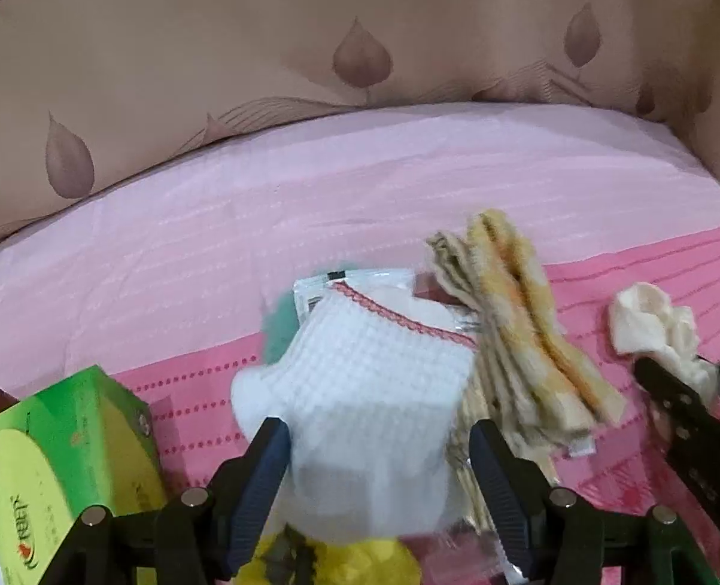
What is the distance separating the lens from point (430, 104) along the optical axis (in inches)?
13.00

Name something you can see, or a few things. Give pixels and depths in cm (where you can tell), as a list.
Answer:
- green box (66, 462)
- white waffle-weave cloth (373, 391): 11.5 cm
- yellow cloth (348, 570): 10.8 cm

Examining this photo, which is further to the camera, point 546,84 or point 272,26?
point 546,84

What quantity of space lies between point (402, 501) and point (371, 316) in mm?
64

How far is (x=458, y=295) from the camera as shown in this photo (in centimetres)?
15.8

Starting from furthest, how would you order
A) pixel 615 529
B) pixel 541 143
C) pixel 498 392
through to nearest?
pixel 541 143, pixel 498 392, pixel 615 529

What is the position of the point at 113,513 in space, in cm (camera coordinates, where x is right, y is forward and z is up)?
(-9.1, 9.3, -7.7)

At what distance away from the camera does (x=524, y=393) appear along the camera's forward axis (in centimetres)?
12.5

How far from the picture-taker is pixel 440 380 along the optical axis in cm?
11.6

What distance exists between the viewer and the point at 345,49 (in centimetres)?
26.1

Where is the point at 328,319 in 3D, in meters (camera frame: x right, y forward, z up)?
(-0.011, 0.129, -0.009)

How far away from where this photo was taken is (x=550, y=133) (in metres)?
0.314

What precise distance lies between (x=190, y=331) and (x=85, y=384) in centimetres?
8.4

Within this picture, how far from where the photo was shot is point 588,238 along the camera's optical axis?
235 millimetres

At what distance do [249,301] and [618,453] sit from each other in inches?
9.00

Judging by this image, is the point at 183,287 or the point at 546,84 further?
the point at 546,84

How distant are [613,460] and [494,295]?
0.387 ft

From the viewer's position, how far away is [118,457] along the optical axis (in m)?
0.114
